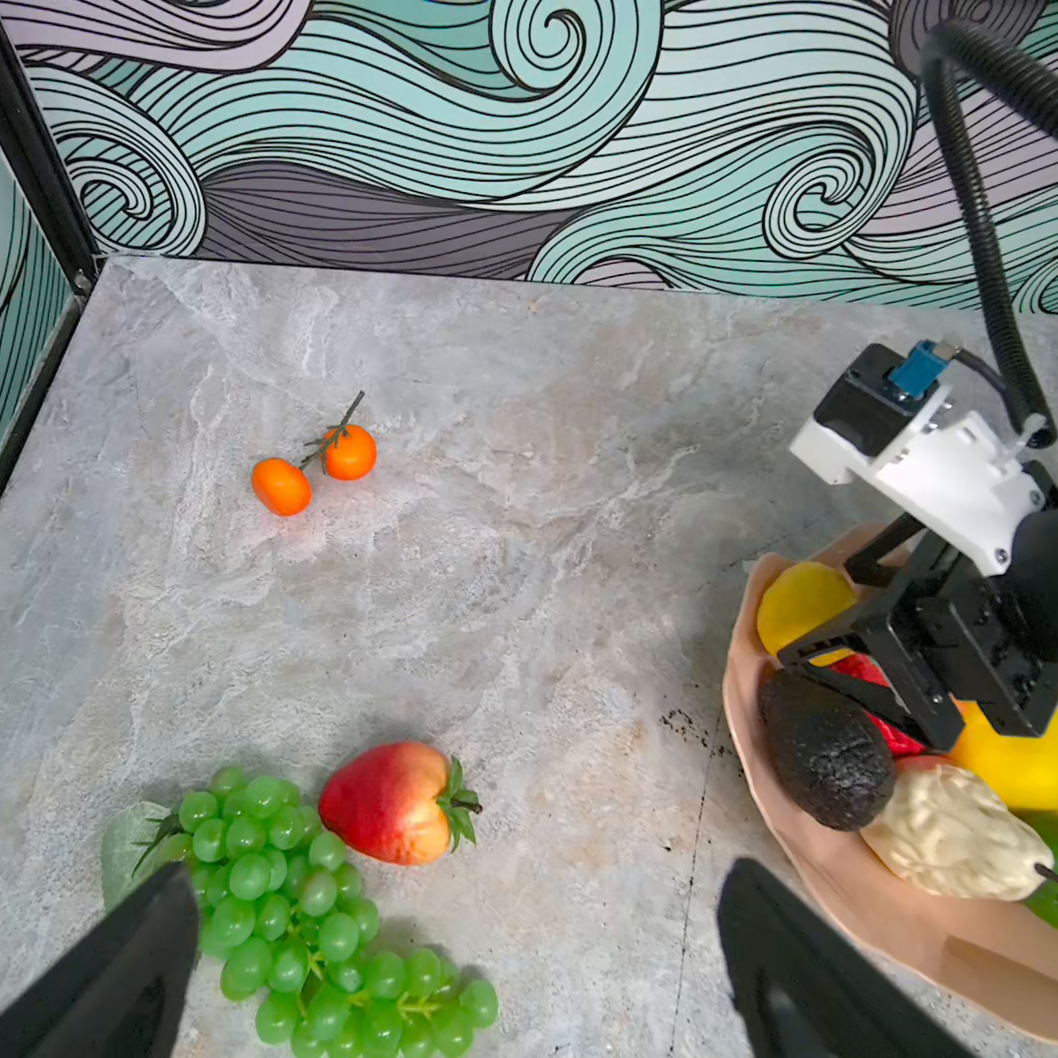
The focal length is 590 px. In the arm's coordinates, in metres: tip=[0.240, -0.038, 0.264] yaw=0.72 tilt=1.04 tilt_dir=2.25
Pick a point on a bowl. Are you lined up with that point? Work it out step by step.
Bowl: pixel (979, 962)
Spot straight below the gripper: (416, 932)
Error right in the image: about 0.279 m
Error up in the image: about -0.015 m
Image right, in the arm's axes = (cos(yaw), sin(yaw)) = (cos(0.72), sin(0.72)) = (0.752, 0.659)
Image up, in the arm's axes = (-sin(yaw), cos(yaw)) = (-0.659, 0.752)
Move = error right * image right + error up * image up = 0.279 * (0.752, 0.659) + (-0.015) * (-0.659, 0.752) = (0.220, 0.173) m
New position = tip + move = (0.240, -0.038) + (0.220, 0.173) = (0.460, 0.135) m
Distance to move = sqrt(0.220^2 + 0.173^2) = 0.280 m
Lined up (within 0.02 m)? 0.280 >= 0.02, so no
